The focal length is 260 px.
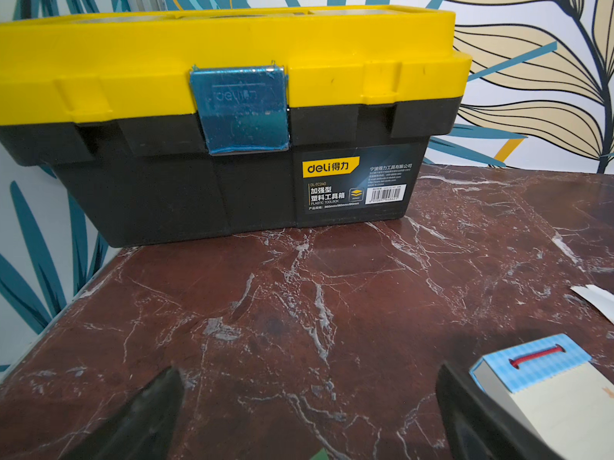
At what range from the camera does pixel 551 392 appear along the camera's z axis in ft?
0.50

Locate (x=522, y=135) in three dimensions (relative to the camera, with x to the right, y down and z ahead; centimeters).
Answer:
(32.3, -13.3, 38.4)

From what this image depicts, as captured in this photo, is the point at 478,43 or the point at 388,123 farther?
the point at 478,43

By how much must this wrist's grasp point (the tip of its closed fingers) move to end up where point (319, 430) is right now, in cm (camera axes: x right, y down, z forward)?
(0.7, 6.7, 6.6)

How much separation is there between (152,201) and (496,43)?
44.0 cm

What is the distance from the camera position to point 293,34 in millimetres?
178

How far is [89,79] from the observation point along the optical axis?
16.8 cm

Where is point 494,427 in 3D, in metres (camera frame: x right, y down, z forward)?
(0.048, 0.047, 0.066)

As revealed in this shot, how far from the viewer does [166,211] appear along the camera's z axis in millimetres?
247

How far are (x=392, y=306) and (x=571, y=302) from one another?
0.16 metres

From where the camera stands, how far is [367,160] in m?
0.24

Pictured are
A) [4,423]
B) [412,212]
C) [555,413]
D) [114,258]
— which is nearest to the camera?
[555,413]

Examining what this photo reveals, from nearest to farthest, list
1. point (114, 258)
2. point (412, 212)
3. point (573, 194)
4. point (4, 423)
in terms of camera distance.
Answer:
1. point (4, 423)
2. point (114, 258)
3. point (412, 212)
4. point (573, 194)

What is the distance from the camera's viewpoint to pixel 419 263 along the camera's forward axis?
0.843ft

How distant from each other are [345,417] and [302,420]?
0.03m

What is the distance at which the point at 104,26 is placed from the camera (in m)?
0.17

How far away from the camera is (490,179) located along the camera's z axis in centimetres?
36.5

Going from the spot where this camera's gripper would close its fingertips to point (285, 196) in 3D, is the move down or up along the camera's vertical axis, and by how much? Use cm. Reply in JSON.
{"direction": "up", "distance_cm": 8.1}

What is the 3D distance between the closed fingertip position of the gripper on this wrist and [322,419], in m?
0.10

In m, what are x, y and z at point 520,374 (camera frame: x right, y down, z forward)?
(0.125, 0.080, 0.151)

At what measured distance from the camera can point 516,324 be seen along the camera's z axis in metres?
0.21

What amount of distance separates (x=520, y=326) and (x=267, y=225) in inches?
9.47

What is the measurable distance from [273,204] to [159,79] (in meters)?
0.13

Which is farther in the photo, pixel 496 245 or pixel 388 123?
pixel 496 245

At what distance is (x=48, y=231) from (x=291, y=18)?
0.30 metres

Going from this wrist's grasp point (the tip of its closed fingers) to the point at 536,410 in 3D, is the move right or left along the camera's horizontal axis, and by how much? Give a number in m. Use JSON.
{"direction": "right", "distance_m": 0.124}
